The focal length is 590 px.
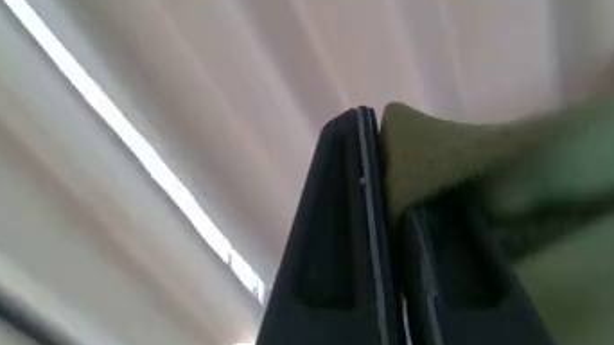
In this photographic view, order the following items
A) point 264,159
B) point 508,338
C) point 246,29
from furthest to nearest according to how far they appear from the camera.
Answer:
point 264,159, point 246,29, point 508,338

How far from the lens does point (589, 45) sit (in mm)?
939

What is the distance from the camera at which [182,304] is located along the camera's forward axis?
1.02 metres

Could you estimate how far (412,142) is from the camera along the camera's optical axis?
0.371 ft

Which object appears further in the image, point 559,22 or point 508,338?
point 559,22

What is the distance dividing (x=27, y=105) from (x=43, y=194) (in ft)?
0.49

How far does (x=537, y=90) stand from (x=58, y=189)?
0.75 m

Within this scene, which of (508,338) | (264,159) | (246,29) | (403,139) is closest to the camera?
(508,338)

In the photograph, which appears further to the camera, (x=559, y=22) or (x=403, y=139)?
(x=559, y=22)

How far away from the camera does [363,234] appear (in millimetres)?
93

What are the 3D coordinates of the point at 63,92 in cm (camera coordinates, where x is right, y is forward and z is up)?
(-27.1, 67.2, 9.0)

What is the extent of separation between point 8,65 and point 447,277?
2.167 ft

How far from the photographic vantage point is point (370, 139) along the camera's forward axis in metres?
0.12

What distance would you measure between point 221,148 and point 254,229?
164mm

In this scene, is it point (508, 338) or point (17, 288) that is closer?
point (508, 338)

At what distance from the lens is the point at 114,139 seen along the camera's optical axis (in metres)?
0.72

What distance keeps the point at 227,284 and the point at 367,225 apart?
0.89 metres

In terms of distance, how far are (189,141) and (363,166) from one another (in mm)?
700

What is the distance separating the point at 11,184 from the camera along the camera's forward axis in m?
0.75

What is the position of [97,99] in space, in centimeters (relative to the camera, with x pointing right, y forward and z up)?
(-24.0, 69.0, 8.5)

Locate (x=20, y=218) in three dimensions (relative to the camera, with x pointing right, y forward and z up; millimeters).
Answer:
(-367, 778, -58)

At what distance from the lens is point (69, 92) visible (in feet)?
2.18

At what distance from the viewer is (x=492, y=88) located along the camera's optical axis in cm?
93.5
